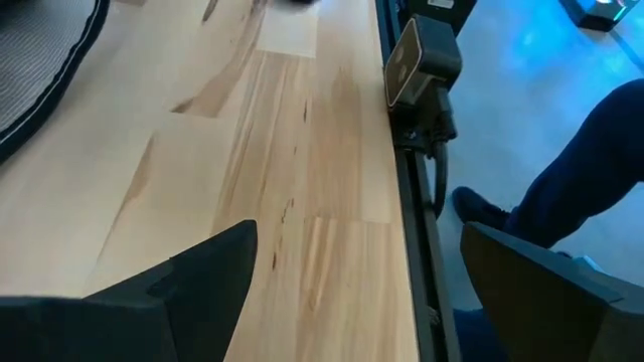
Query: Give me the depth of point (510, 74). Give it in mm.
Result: 1671
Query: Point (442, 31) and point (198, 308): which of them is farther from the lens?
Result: point (442, 31)
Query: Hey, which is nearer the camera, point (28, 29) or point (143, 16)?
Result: point (28, 29)
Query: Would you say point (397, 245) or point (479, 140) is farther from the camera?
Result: point (479, 140)
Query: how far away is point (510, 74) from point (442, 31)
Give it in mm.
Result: 1793
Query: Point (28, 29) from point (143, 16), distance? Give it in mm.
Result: 70
